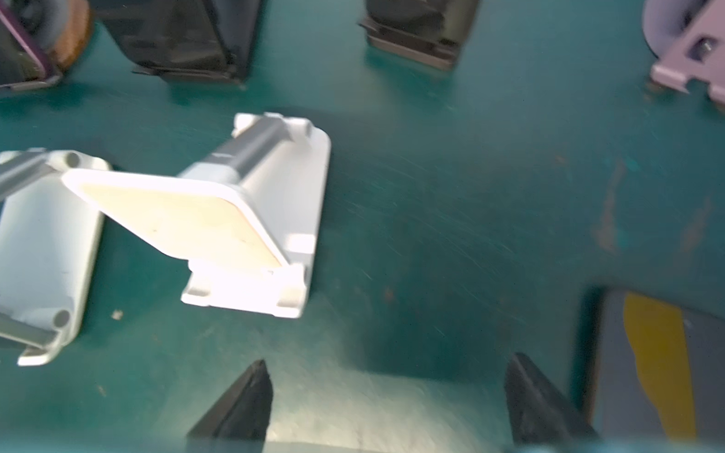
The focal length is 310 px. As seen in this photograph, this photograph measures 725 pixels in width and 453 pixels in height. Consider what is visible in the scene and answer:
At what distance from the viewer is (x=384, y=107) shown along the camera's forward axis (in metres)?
0.21

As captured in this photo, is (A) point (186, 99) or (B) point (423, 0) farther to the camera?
(A) point (186, 99)

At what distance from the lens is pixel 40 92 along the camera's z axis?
0.24 m

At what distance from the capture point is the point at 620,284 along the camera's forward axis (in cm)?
17.7

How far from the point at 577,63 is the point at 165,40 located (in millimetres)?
277

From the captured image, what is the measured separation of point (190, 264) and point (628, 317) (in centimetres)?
25.2

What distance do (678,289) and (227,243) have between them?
0.809 feet

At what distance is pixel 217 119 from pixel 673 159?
307 mm

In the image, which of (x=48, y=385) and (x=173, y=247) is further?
(x=48, y=385)

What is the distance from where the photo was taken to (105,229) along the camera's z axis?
8.47 inches

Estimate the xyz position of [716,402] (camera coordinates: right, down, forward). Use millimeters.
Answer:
(190, 88, 162)

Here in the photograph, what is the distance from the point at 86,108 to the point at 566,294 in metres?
0.35

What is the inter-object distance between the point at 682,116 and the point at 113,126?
1.296ft

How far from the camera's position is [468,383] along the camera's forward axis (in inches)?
6.90

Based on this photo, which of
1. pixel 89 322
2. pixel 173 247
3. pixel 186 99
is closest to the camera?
pixel 173 247

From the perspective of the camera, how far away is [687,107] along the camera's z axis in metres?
0.19

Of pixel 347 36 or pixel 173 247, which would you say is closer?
pixel 173 247

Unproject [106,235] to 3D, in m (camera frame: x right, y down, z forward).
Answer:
(-0.170, 0.005, 0.214)

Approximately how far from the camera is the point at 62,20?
0.793 feet

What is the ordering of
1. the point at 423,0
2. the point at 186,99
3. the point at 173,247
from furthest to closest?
the point at 186,99
the point at 423,0
the point at 173,247

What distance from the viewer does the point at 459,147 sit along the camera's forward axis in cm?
20.2

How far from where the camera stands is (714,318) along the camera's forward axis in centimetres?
16.8

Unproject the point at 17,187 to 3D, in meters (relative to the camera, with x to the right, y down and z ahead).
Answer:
(-0.196, -0.021, 0.184)
